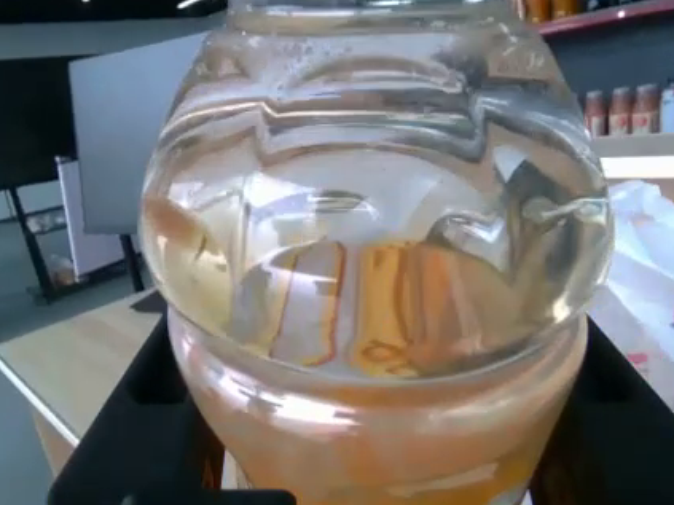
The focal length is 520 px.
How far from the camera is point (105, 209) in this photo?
0.942 m

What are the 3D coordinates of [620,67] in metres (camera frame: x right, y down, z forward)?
(1.057, -0.689, 1.977)

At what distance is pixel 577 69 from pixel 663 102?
0.410 metres

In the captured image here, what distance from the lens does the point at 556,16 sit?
1.935 metres

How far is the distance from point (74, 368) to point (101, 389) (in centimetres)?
9.4

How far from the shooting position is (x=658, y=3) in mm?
1687

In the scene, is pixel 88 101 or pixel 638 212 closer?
pixel 638 212

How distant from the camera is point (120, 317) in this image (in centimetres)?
83.2

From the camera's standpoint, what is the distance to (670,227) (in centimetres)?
37.8

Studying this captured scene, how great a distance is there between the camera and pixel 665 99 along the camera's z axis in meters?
1.742

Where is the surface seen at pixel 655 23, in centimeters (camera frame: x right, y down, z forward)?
(111.6, -80.5, 186.2)

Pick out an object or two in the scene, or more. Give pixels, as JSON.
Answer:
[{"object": "bottle", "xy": [375, 298]}]

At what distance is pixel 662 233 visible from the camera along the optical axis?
0.380 meters

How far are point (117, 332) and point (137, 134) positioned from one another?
0.334 m

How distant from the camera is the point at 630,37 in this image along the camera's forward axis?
1.924 metres

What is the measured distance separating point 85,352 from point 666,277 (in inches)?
27.28
